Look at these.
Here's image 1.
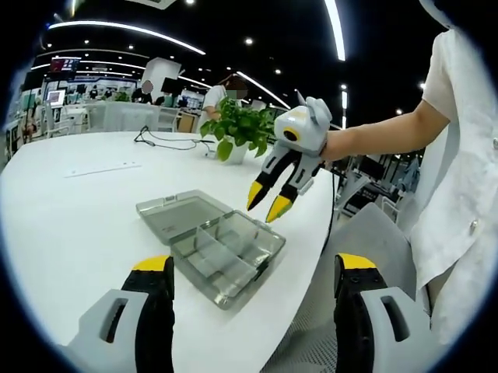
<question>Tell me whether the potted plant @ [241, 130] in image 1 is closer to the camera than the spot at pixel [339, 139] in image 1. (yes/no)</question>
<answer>No.</answer>
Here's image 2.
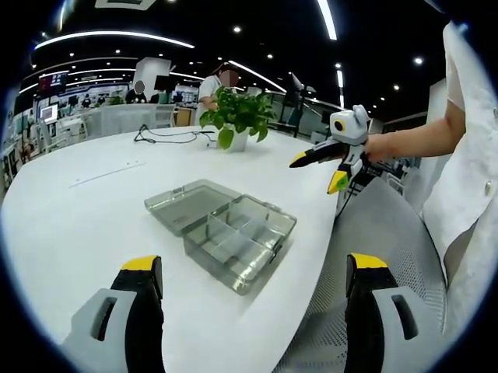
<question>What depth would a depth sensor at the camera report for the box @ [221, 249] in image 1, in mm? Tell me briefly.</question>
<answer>About 214mm.</answer>
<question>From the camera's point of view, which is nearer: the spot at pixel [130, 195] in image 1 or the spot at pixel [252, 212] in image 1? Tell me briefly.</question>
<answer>the spot at pixel [130, 195] in image 1</answer>
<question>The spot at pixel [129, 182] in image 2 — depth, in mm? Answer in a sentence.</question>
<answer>The spot at pixel [129, 182] in image 2 sits about 339mm away.</answer>
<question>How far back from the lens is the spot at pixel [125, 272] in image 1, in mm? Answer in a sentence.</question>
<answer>The camera is 150mm from the spot at pixel [125, 272] in image 1.</answer>
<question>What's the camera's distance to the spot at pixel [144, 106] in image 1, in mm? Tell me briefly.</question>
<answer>Depth: 898mm.</answer>
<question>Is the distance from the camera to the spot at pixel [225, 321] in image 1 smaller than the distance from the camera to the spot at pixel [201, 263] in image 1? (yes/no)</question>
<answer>Yes.</answer>
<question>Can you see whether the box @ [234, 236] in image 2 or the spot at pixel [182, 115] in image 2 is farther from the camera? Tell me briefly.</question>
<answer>The spot at pixel [182, 115] in image 2, by depth.</answer>
